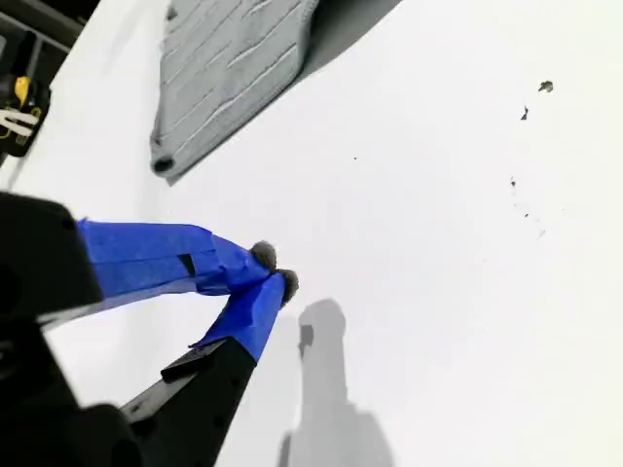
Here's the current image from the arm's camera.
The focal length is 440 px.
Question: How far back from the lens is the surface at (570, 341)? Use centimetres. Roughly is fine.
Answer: It's 10 centimetres away.

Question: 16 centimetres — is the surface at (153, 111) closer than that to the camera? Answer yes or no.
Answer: No.

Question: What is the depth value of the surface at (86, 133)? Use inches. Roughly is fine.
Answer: Maybe 20 inches.

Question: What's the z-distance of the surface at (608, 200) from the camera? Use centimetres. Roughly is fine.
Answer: Depth: 10 centimetres.

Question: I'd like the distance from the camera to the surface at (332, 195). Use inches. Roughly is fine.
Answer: Maybe 7 inches.

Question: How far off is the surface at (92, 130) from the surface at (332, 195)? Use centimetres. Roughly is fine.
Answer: Roughly 41 centimetres in a straight line.

